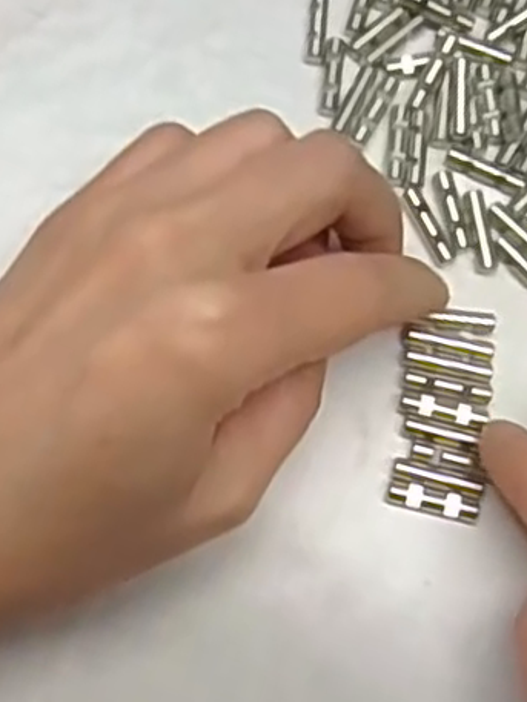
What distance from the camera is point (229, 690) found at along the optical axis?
0.210 metres

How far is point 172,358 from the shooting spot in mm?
162

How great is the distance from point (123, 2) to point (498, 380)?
0.442 ft

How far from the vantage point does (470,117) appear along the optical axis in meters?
0.235

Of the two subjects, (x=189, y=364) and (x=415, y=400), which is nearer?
(x=189, y=364)

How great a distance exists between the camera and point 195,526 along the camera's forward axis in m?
0.185

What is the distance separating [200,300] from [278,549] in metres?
0.077

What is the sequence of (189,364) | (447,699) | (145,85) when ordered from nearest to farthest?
1. (189,364)
2. (447,699)
3. (145,85)

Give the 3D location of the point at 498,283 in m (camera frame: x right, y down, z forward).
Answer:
(0.056, -0.016, 0.231)

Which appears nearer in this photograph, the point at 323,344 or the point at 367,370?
the point at 323,344

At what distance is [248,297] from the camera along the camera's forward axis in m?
0.165

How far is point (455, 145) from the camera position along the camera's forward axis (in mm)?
234

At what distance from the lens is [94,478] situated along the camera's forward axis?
0.167 m

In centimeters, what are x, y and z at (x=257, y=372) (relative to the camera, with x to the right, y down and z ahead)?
(-0.1, 0.4, 16.9)

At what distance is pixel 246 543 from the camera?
217mm

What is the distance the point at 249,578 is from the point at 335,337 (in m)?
0.065

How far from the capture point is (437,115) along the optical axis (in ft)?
0.771

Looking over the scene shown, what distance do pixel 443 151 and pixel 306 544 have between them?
0.324 ft

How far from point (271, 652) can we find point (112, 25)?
15.6cm

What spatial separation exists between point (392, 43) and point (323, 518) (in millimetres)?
118

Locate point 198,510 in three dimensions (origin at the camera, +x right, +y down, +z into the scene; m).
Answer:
(-0.012, 0.030, 0.185)

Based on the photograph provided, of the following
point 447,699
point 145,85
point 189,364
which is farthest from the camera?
point 145,85

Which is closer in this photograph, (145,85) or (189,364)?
(189,364)
